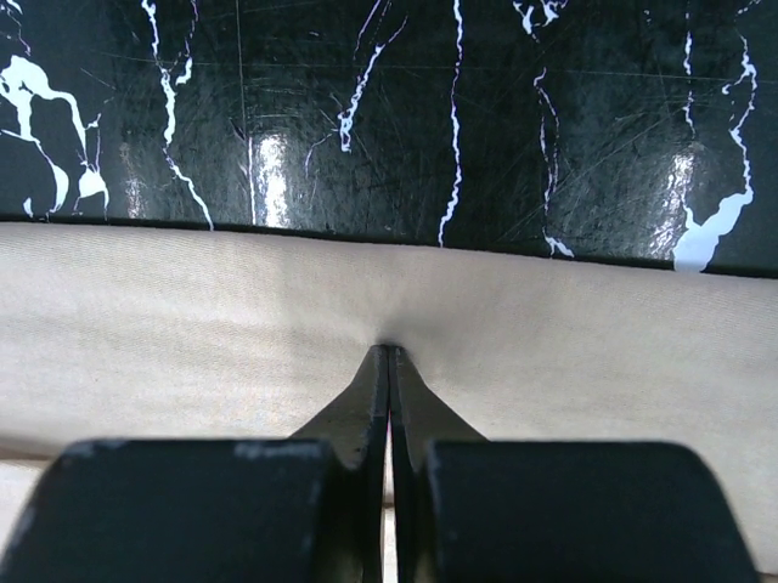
- forward distance from fingertips along the tool axis to the tan cloth at (139, 330): 1 cm
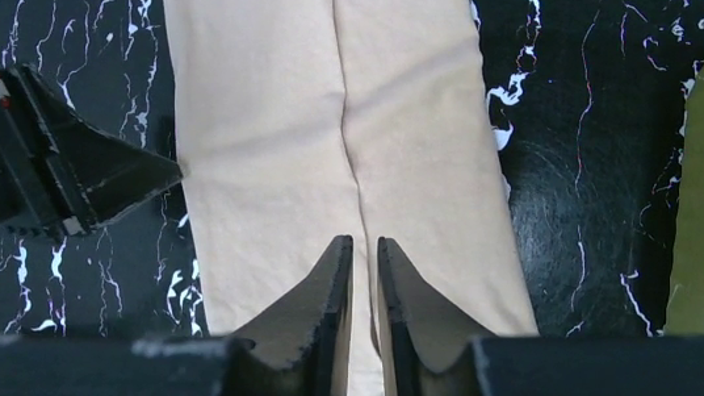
- forward distance from fingertips along the tool axis to the tan cloth at (325, 38): 22 cm
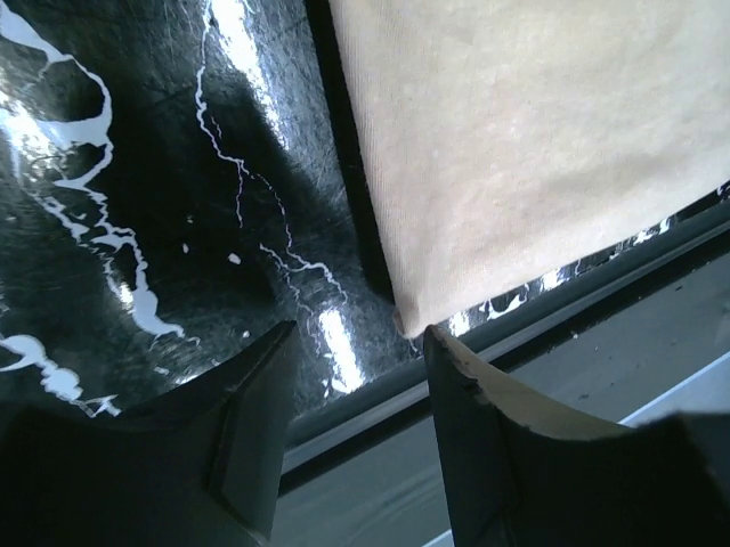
- forward distance from fingertips along the tool axis to the tan cloth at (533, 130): 6 cm
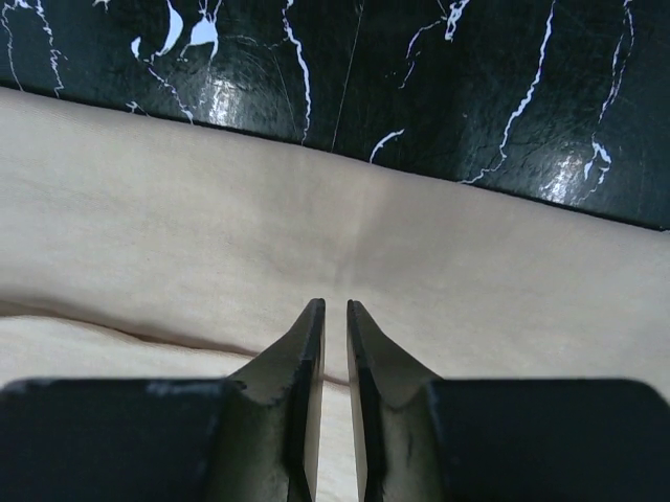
- forward distance from fingertips along the tool axis to the tan cloth at (186, 235): 3 cm
